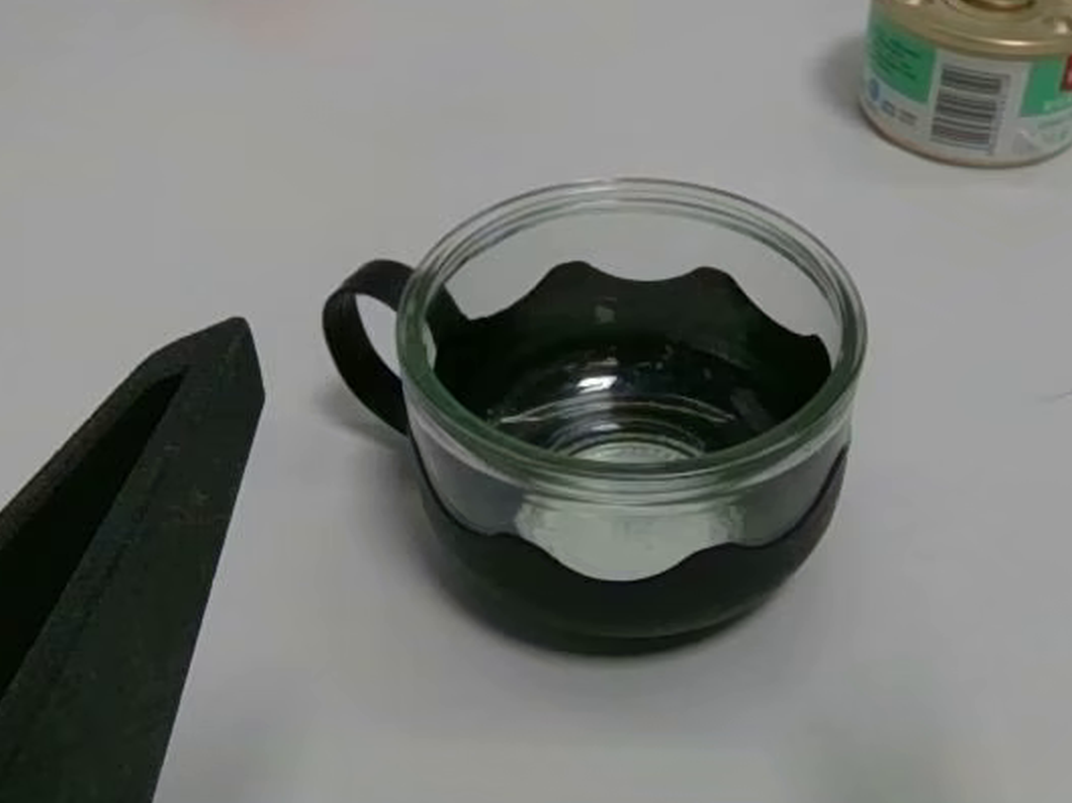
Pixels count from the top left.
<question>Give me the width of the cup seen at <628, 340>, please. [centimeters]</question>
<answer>roughly 7.8 cm</answer>
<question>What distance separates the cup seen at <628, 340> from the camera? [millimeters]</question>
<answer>Somewhere near 254 mm.</answer>
